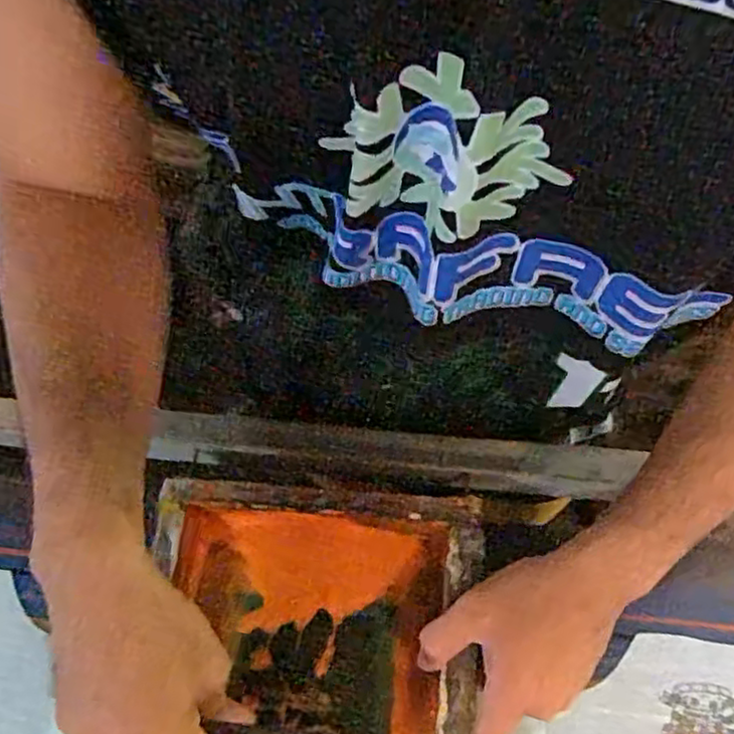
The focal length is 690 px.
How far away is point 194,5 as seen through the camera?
0.943 ft

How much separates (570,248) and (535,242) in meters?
0.016

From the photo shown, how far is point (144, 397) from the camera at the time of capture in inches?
16.23

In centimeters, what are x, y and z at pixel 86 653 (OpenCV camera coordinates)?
(-13.8, 14.3, 33.2)

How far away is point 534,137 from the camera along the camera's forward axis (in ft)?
0.878

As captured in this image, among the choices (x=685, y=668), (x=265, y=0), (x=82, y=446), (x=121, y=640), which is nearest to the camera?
(x=265, y=0)

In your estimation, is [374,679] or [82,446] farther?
[374,679]

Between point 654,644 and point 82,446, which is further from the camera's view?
point 654,644

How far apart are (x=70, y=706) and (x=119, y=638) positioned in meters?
0.040

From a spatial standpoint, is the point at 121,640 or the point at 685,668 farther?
the point at 685,668

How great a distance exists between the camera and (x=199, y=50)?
0.975ft

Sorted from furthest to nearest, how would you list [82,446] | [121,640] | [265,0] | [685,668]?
[685,668]
[82,446]
[121,640]
[265,0]

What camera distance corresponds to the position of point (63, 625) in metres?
0.339

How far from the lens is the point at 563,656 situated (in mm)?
386

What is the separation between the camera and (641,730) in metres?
0.413

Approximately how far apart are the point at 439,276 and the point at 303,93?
94 millimetres

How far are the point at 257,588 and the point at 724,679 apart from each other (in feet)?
1.059

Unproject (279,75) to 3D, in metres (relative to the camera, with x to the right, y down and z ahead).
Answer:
(-0.035, -0.115, 0.310)

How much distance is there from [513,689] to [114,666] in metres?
0.223

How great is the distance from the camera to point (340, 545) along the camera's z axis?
486mm

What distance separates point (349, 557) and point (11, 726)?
0.260m

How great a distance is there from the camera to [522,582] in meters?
0.407

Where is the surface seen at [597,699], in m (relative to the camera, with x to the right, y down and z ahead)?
(0.154, 0.222, 0.425)
